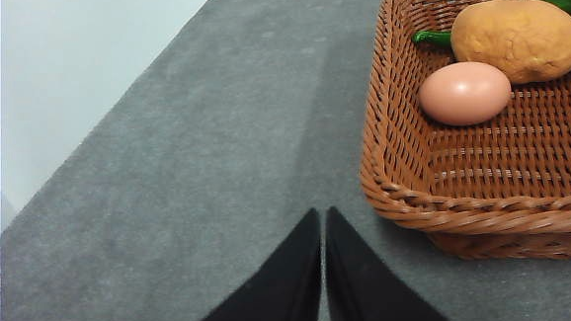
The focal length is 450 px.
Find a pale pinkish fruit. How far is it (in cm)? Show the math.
Pixel: (464, 94)
Opposite edges: (418, 100), (511, 87)
Span in pixels = √((511 − 418)² + (100 − 87)²) = 94 px
Real span ≈ 6.0 cm
Depth = focal length × real span / span in pixels = 450 × 6.0 / 94 = 28.7 cm
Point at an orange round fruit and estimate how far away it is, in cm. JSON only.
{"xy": [521, 40], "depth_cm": 30.7}
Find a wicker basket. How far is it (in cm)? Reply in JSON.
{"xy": [395, 192], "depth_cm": 20.6}
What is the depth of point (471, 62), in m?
0.309
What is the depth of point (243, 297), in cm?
7.9
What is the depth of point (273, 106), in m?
0.404
